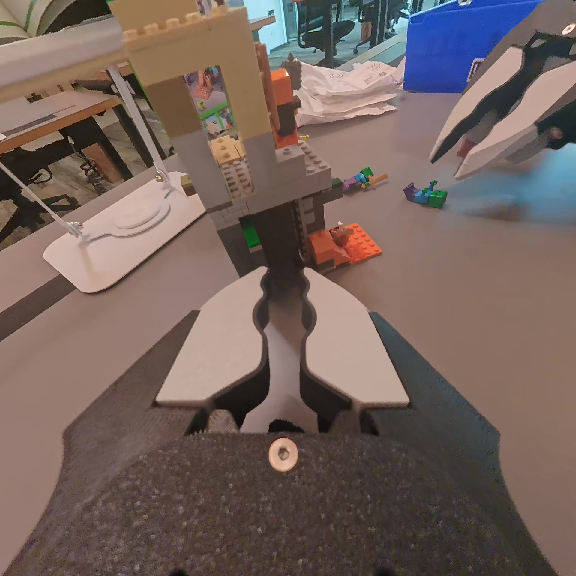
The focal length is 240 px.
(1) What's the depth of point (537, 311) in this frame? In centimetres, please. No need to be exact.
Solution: 17 cm
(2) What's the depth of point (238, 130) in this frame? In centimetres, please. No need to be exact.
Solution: 12 cm
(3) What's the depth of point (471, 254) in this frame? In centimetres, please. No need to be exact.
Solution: 21 cm
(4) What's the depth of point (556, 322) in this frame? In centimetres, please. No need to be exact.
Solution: 16 cm
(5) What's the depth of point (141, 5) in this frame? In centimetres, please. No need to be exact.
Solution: 9 cm
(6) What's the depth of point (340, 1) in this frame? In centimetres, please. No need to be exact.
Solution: 240 cm
